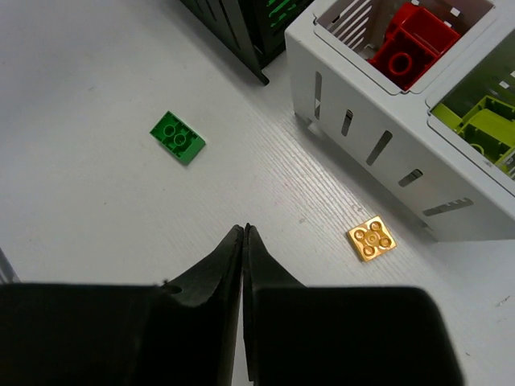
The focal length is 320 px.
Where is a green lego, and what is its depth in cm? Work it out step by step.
Location: (183, 142)
Edges: (159, 121), (196, 154)
Apparent size = √((196 − 159)² + (154 − 121)²) = 50 px
Actual size ≈ 5.2 cm
Distance = focal length × actual size / apparent size = 320 × 5.2 / 50 = 33.3 cm
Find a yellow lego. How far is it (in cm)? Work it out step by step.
Location: (371, 237)
Edges: (355, 248), (388, 230)
Apparent size = √((388 − 355)² + (248 − 230)²) = 38 px
Actual size ≈ 3.4 cm
Distance = focal length × actual size / apparent size = 320 × 3.4 / 38 = 28.6 cm
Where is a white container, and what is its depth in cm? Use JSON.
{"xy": [383, 124], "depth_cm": 19.8}
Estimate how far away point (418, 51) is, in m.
0.197
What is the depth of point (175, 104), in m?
0.357
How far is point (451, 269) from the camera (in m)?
0.283
